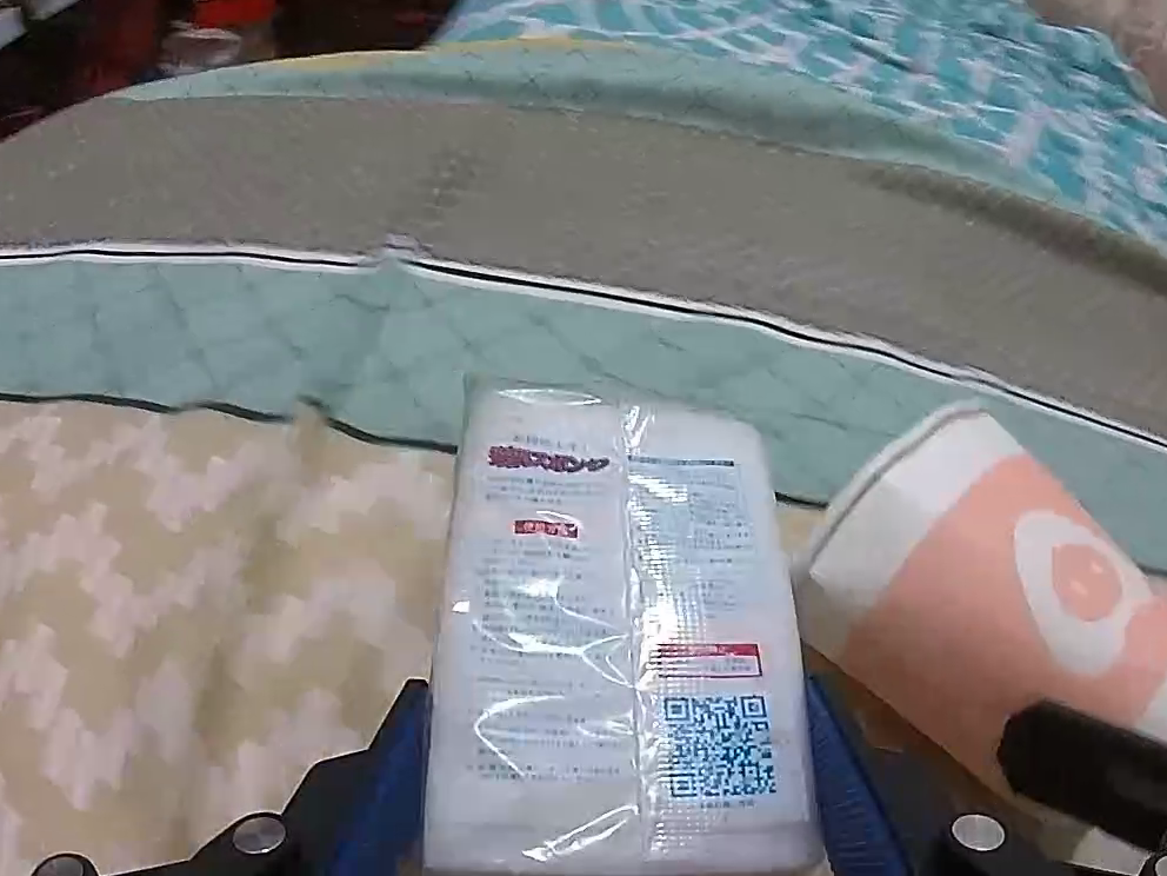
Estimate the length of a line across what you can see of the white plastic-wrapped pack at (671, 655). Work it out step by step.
Real size ≈ 5.6 cm
Opposite edges: (436, 641), (801, 664)
Apparent size = √((801 - 436)² + (664 - 641)²) = 366 px
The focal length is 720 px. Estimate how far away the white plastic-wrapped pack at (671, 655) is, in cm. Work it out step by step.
Depth = focal length · real size / apparent size = 720 · 5.6 / 366 = 11.0 cm
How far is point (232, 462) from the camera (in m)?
0.163
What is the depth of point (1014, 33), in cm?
121.0
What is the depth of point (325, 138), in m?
0.313
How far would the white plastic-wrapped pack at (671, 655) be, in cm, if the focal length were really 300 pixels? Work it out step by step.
Depth = focal length · real size / apparent size = 300 · 5.6 / 366 = 4.6 cm
